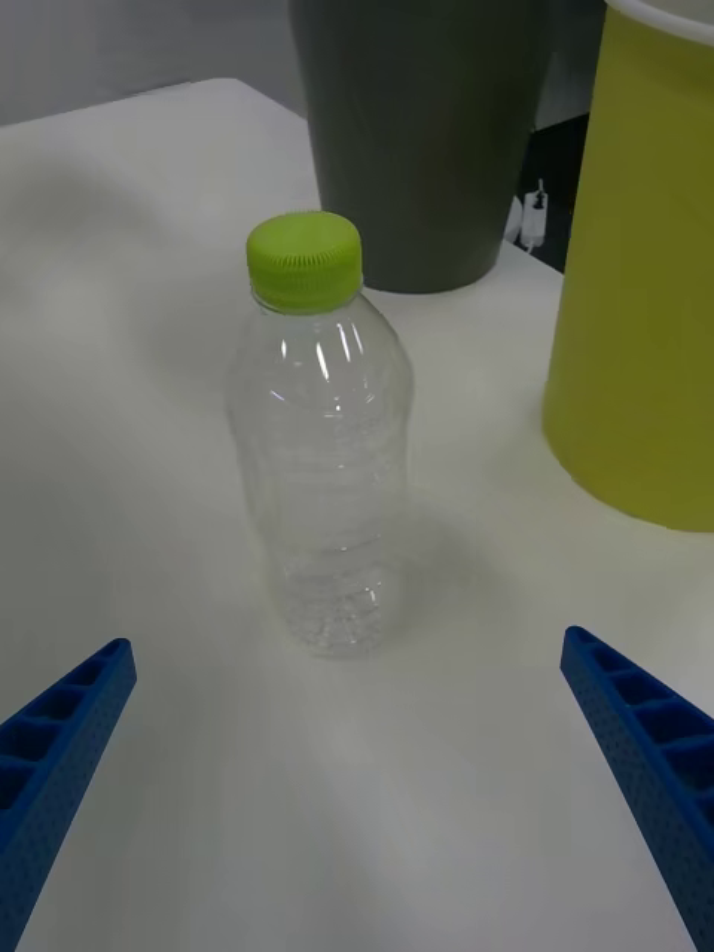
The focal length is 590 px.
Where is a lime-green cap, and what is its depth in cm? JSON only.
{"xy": [298, 262], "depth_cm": 14.7}
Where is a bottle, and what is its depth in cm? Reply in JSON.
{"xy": [319, 402], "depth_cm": 16.8}
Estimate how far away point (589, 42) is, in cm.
247.6
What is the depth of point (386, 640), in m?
0.300
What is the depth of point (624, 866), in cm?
23.3
